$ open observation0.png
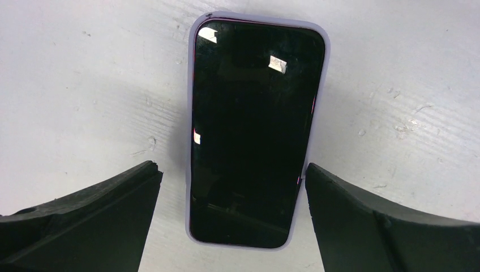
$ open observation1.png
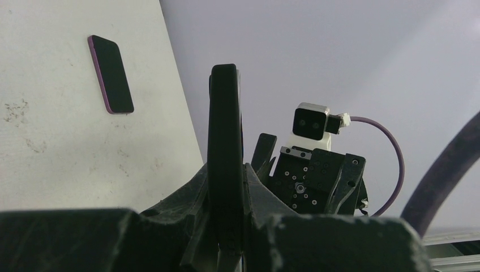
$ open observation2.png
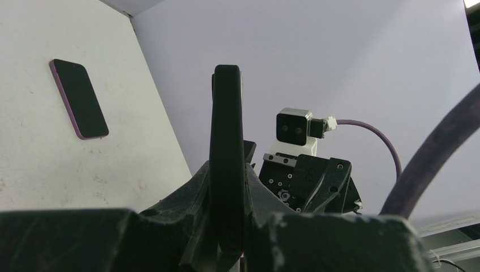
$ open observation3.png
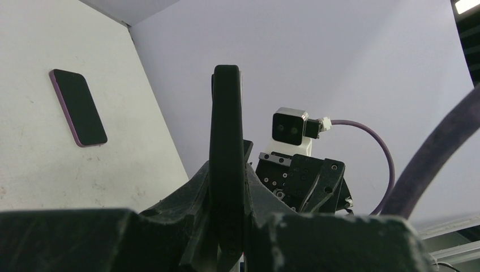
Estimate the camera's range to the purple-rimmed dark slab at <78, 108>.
about 44.6 centimeters
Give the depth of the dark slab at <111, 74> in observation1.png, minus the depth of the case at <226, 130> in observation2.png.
37.6 centimeters
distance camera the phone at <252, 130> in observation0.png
about 14.5 centimeters
